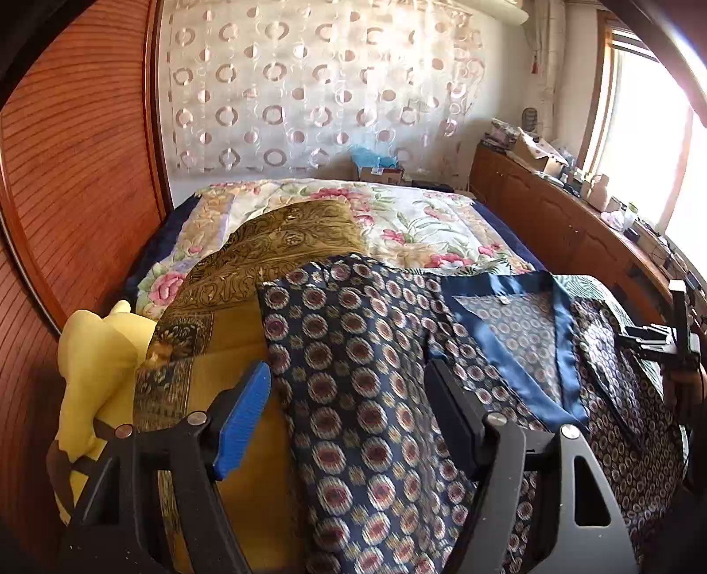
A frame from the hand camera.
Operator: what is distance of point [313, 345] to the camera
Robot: I'd say 15.6 cm.
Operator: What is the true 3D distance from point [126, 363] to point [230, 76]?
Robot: That's roughly 188.6 cm.
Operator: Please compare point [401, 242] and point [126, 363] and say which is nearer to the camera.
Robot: That would be point [126, 363].
